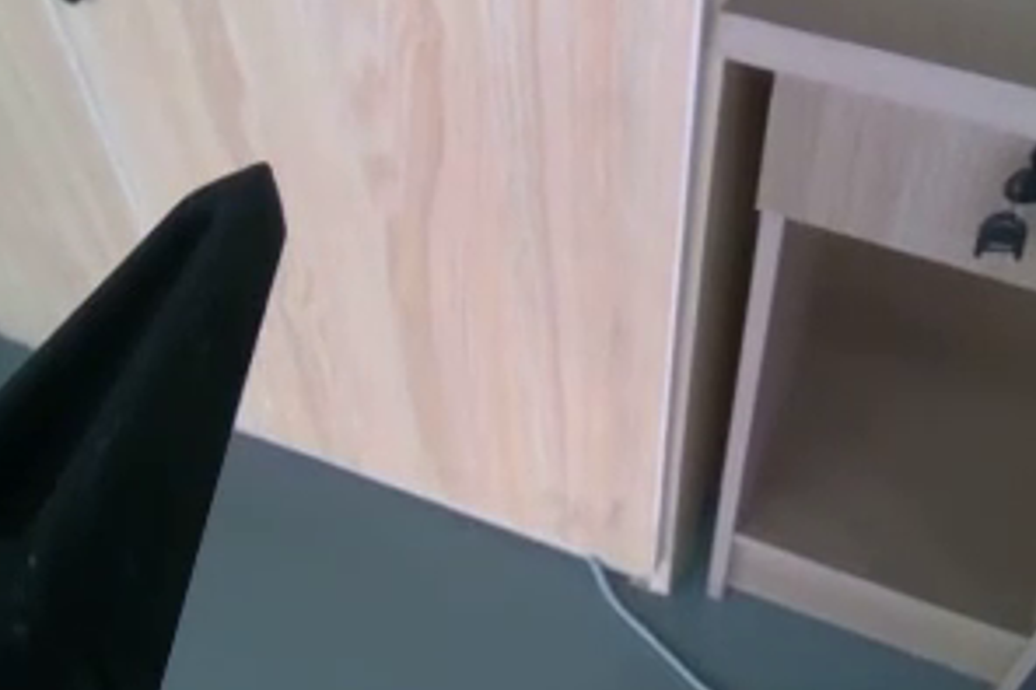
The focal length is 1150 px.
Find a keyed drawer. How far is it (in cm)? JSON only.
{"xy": [890, 173], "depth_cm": 60.5}
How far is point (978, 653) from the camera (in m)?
1.002
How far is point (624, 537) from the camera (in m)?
0.990
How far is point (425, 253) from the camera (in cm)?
79.2
